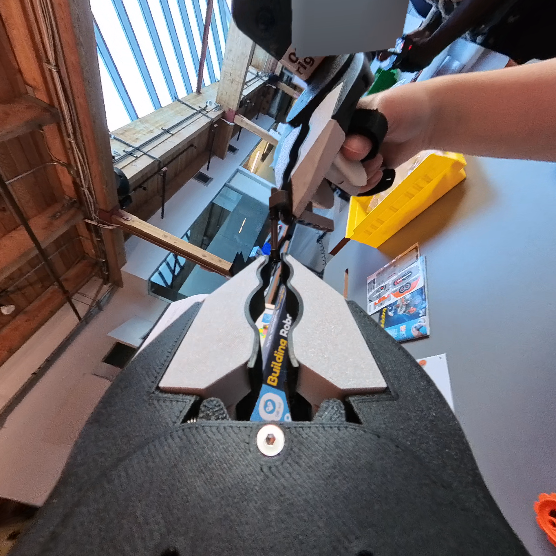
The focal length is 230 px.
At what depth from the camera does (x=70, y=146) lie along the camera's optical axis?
8.089ft

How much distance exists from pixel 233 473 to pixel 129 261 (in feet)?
16.739

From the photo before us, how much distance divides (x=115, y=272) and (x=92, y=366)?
1602mm

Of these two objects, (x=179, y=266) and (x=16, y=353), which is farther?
(x=179, y=266)

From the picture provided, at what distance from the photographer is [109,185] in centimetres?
288.1

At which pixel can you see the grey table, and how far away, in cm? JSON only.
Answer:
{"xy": [496, 301], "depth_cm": 33.1}

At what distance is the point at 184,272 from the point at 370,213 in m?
4.697

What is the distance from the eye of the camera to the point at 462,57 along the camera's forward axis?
0.743m

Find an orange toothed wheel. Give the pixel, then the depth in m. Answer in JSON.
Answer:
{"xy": [546, 517], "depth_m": 0.205}

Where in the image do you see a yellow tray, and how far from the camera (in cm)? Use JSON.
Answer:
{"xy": [406, 198], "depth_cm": 55.3}

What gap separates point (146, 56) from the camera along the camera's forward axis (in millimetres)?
4672

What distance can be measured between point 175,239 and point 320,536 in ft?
12.244

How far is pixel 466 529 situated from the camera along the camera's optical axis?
0.128 feet

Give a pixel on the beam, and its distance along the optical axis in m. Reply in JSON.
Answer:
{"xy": [274, 231], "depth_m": 0.155}

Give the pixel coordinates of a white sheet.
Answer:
[436, 379]

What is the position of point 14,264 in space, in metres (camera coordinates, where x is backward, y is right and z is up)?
(-2.508, -2.829, 0.142)

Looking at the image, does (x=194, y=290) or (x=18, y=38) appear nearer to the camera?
(x=18, y=38)

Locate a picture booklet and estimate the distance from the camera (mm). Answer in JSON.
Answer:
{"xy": [397, 301], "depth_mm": 512}

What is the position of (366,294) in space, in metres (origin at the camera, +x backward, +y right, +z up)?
(-0.636, 0.242, -0.046)

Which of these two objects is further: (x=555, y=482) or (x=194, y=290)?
(x=194, y=290)

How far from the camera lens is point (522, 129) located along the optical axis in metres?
0.197

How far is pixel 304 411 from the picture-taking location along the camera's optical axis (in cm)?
41.5

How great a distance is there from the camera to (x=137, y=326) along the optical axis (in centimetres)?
412.9
